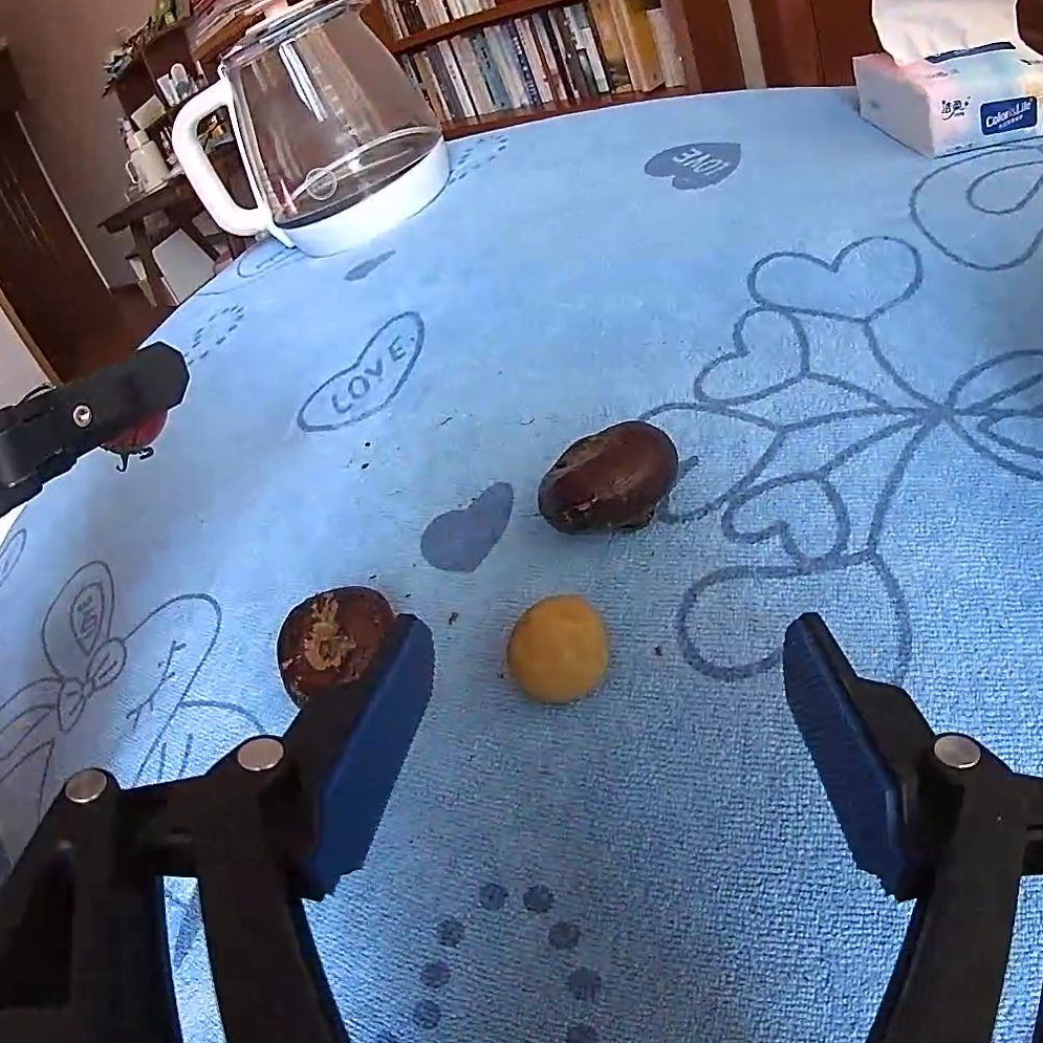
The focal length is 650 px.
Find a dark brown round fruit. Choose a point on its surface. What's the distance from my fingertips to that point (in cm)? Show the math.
Where the fingertips would meet: pixel (608, 639), depth ≈ 12.9 cm
Dark brown round fruit: pixel (612, 477), depth ≈ 17.5 cm
Forward = object depth - fingertip depth = 17.5 - 12.9 = 4.6 cm
Right of the fingertips ≈ 0.1 cm
Down from the fingertips ≈ -3.2 cm
Total distance = √(forward² + right² + down²) = √(4.6² + 0.1² + (-3.2)²) = 5.6 cm
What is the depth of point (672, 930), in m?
0.113
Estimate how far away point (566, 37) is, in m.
1.127
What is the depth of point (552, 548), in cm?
19.8
